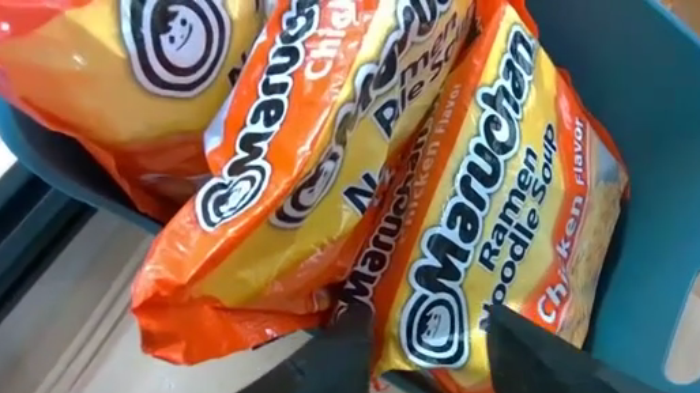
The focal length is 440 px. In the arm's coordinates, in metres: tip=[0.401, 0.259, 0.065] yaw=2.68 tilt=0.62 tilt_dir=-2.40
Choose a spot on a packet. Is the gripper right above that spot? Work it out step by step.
Packet: at (115, 68)
Going straight down, the gripper lands at: (436, 325)
Error right in the image ≈ -0.067 m
Error up in the image ≈ 0.042 m
Image right, in the arm's axes = (cos(yaw), sin(yaw)) = (cos(2.68), sin(2.68)) = (-0.895, 0.445)
Image up, in the arm's axes = (-sin(yaw), cos(yaw)) = (-0.445, -0.895)
Move = error right × image right + error up × image up = -0.067 × (-0.895, 0.445) + 0.042 × (-0.445, -0.895) = (0.041, -0.067) m
New position = tip + move = (0.401, 0.259) + (0.041, -0.067) = (0.442, 0.192) m
Length of the move = √(0.041² + (-0.067)²) = 0.079 m
Lined up (within 0.02 m)? 0.079 ≥ 0.02, so no
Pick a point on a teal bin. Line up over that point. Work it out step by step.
Teal bin: at (687, 116)
Going straight down, the gripper lands at: (436, 325)
Error right in the image ≈ 0.111 m
Error up in the image ≈ 0.082 m
Image right, in the arm's axes = (cos(yaw), sin(yaw)) = (cos(2.68), sin(2.68)) = (-0.895, 0.445)
Image up, in the arm's axes = (-sin(yaw), cos(yaw)) = (-0.445, -0.895)
Move = error right × image right + error up × image up = 0.111 × (-0.895, 0.445) + 0.082 × (-0.445, -0.895) = (-0.136, -0.024) m
New position = tip + move = (0.401, 0.259) + (-0.136, -0.024) = (0.265, 0.235) m
Length of the move = √((-0.136)² + (-0.024)²) = 0.138 m
Already lined up (within 0.02 m)? 0.138 ≥ 0.02, so no
